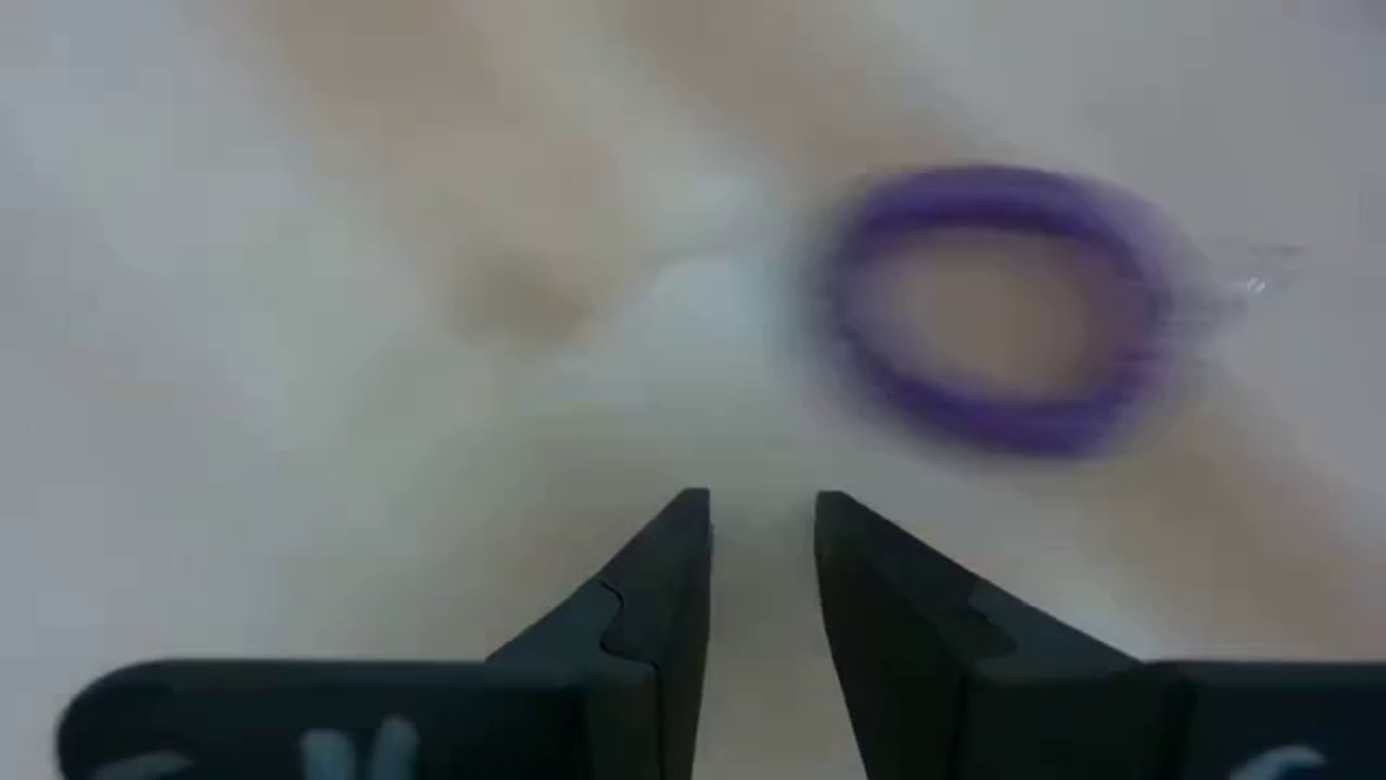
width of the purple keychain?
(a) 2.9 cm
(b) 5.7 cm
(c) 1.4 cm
b
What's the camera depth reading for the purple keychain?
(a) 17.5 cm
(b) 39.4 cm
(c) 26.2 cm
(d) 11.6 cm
d
